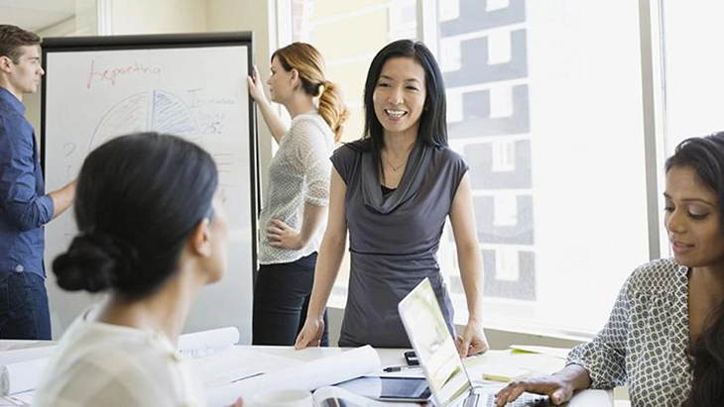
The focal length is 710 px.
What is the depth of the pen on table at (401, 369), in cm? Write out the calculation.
Edges: (382, 369), (419, 369)
Actual size ≈ 8.1 cm
Size in pixels = 419 − 382 = 37 px
Distance = focal length × actual size / size in pixels = 710 × 8.1 / 37 = 155.4 cm
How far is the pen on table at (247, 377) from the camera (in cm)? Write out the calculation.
Edges: (230, 382), (264, 372)
Actual size ≈ 7.4 cm
Size in pixels = √((264 − 230)² + (382 − 372)²) = 35 px
Distance = focal length × actual size / size in pixels = 710 × 7.4 / 35 = 150.1 cm
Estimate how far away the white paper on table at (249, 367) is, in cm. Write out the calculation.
Edges: (204, 387), (298, 360)
Actual size ≈ 22.1 cm
Size in pixels = √((298 − 204)² + (387 − 360)²) = 98 px
Distance = focal length × actual size / size in pixels = 710 × 22.1 / 98 = 160.1 cm
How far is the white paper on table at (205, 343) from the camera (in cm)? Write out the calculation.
Edges: (179, 348), (239, 337)
Actual size ≈ 15.1 cm
Size in pixels = √((239 − 179)² + (348 − 337)²) = 61 px
Distance = focal length × actual size / size in pixels = 710 × 15.1 / 61 = 175.8 cm
